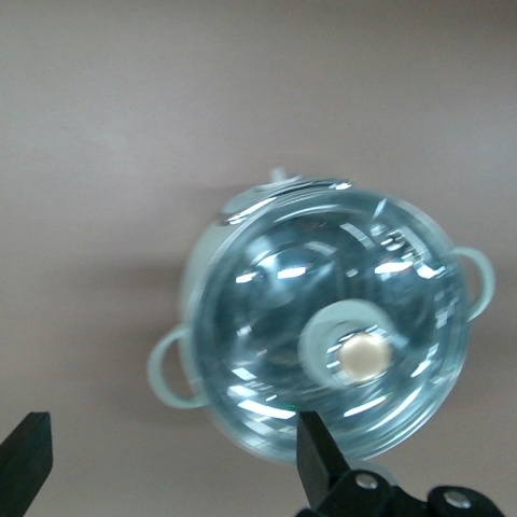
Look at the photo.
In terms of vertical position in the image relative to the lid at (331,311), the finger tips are further down.
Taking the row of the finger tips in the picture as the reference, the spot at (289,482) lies below it.
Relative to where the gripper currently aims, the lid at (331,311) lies 10.8 centimeters right and 1.2 centimeters up.
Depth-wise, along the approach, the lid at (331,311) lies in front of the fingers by 15.1 centimeters.
